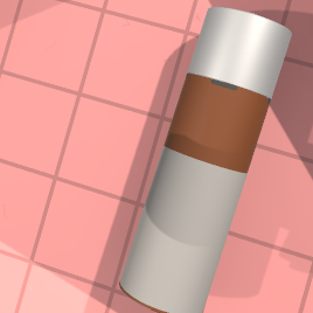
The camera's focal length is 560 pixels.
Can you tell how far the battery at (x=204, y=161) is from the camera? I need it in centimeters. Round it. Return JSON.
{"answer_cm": 12}

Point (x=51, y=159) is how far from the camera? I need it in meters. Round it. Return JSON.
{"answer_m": 0.15}

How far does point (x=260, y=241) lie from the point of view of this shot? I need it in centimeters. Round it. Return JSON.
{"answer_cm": 14}

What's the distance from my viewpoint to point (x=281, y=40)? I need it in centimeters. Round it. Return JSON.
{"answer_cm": 13}

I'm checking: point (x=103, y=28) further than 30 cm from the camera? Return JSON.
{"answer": false}

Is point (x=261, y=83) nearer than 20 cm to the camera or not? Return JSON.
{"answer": true}

